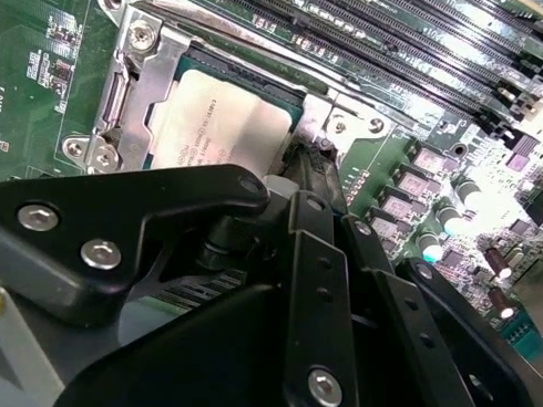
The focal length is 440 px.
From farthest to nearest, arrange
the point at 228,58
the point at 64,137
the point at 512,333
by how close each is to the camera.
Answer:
the point at 512,333 > the point at 64,137 > the point at 228,58

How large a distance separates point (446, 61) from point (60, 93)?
0.429 ft

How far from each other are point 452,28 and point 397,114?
1.24 inches

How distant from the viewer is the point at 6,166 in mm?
170

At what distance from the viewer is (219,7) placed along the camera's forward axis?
0.442ft

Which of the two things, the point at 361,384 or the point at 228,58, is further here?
the point at 228,58

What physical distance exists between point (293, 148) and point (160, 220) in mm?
73

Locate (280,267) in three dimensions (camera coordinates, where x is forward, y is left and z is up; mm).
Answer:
(98, -2, -14)

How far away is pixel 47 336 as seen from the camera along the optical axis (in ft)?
0.229

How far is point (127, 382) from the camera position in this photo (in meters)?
0.061

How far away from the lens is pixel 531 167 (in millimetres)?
159

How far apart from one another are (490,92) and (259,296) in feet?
0.353

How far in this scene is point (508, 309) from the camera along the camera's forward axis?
17.8cm

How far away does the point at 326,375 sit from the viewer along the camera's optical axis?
67mm

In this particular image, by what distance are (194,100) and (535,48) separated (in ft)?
0.359

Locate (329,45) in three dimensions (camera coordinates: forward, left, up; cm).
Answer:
(13.8, -1.9, 5.0)

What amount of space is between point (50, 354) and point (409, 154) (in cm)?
12.9

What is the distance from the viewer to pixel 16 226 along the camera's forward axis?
71 millimetres

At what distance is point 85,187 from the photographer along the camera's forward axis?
0.284ft

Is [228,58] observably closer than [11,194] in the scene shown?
No

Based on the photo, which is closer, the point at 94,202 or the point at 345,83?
the point at 94,202

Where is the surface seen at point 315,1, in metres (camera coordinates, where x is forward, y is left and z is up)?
(0.132, -0.013, 0.061)

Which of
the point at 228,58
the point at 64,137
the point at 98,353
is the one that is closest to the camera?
the point at 98,353
